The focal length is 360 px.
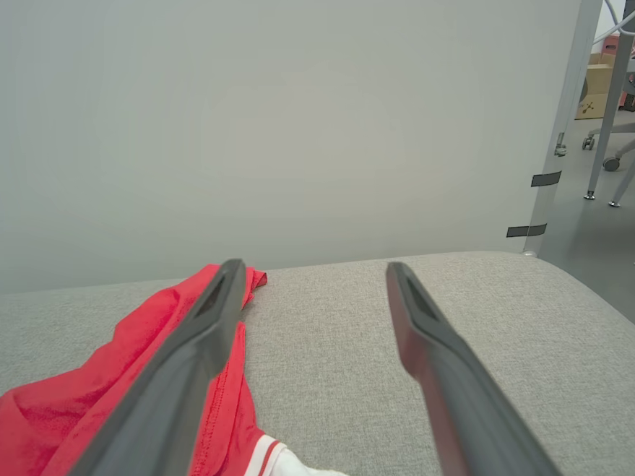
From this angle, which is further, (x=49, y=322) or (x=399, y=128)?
(x=399, y=128)

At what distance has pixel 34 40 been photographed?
47.9 centimetres

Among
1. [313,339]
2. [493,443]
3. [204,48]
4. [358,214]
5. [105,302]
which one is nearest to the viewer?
[493,443]

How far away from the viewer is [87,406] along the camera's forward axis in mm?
237

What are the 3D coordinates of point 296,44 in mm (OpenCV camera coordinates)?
(-29, -268, 487)

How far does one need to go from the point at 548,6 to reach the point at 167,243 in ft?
2.241

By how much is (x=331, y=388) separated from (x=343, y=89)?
412 millimetres

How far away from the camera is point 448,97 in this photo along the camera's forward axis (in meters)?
0.523

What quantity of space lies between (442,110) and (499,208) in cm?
20.2

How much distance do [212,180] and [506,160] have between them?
472mm

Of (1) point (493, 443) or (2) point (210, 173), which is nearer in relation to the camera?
(1) point (493, 443)

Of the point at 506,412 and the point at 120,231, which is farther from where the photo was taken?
the point at 120,231

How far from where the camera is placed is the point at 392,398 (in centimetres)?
26.5

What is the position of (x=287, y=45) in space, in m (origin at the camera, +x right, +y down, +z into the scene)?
(-0.042, -0.266, 0.488)

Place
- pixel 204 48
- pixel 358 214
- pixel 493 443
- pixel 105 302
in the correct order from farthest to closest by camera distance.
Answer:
pixel 358 214 → pixel 204 48 → pixel 105 302 → pixel 493 443

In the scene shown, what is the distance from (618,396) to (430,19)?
1.528 feet

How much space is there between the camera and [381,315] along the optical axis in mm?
352

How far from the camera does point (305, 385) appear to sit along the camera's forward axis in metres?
0.278

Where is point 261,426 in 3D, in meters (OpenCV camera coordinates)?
(-0.040, 0.133, 0.248)

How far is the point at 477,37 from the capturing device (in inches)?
19.06

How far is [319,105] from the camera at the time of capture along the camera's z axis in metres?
0.526

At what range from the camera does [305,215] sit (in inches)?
24.12

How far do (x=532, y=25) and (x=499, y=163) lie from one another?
0.631 ft
